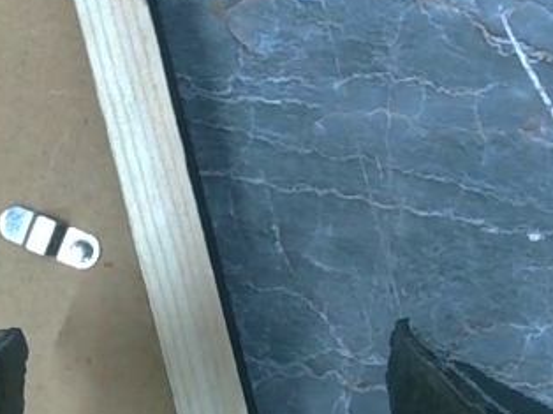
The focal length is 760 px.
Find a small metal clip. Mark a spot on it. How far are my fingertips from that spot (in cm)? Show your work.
Where the fingertips would meet: pixel (204, 344), depth ~ 15.0 cm
Small metal clip: pixel (32, 229), depth ~ 17.1 cm
Forward = object depth - fingertip depth = 17.1 - 15.0 = 2.1 cm
Right of the fingertips ~ -3.9 cm
Down from the fingertips ~ -2.3 cm
Total distance = sqrt(forward**2 + right**2 + down**2) = sqrt(2.1**2 + (-3.9)**2 + (-2.3)**2) = 5.0 cm
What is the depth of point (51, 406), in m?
0.178
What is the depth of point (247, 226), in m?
0.175
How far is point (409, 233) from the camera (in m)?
0.171
